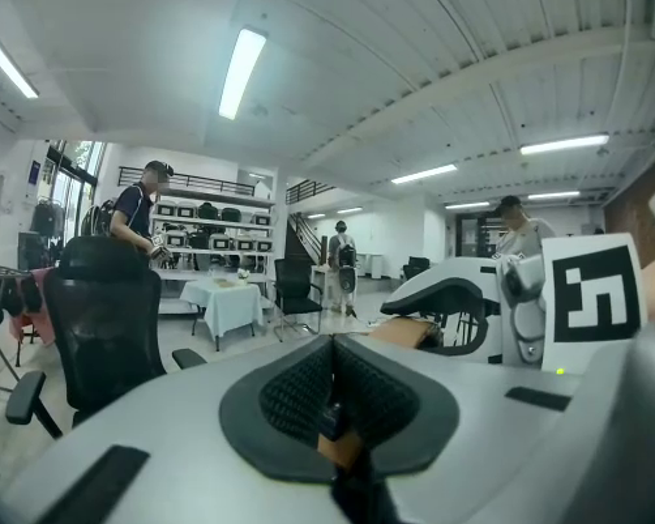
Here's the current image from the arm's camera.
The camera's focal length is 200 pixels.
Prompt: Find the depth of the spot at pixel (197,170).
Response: Close to 6273 mm.

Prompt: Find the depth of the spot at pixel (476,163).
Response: Close to 2800 mm.

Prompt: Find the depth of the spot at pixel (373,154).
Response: Close to 3141 mm.

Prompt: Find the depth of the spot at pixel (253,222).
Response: Close to 2988 mm.

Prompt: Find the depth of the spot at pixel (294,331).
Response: Close to 2598 mm.

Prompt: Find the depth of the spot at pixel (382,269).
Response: Close to 5381 mm.

